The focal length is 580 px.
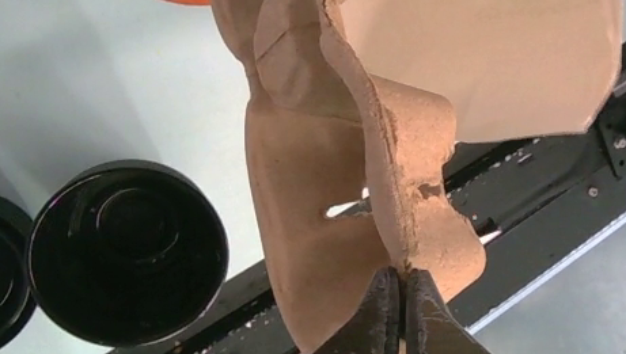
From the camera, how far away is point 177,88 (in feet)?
1.405

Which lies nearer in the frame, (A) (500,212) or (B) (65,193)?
(B) (65,193)

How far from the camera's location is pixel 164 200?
1.193 ft

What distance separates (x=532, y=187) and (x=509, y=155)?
1.56 inches

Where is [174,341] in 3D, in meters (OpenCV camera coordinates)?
(-0.102, 0.124, 0.454)

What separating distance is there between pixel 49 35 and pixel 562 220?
0.437 metres

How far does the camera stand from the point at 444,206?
161 mm

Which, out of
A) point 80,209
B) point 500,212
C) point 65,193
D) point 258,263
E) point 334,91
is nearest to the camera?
point 334,91

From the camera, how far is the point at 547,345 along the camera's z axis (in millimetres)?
536

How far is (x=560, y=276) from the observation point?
0.532 meters

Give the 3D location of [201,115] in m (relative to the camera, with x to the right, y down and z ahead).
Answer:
(-0.076, -0.042, 0.434)

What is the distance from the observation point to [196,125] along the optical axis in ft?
1.422

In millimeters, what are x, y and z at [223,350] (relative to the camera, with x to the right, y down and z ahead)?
(-66, 132, 450)

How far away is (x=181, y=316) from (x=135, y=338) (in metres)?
0.023

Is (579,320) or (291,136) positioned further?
(579,320)

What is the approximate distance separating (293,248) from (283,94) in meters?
0.047

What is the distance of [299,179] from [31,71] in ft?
0.948

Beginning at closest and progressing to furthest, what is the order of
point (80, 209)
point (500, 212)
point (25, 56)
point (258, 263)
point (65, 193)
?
point (65, 193) → point (80, 209) → point (25, 56) → point (258, 263) → point (500, 212)

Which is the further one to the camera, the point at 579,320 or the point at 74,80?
the point at 579,320

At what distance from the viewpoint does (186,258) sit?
1.129ft

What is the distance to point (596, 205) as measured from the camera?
0.531 meters

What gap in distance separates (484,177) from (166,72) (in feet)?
0.878

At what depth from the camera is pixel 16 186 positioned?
0.410 metres
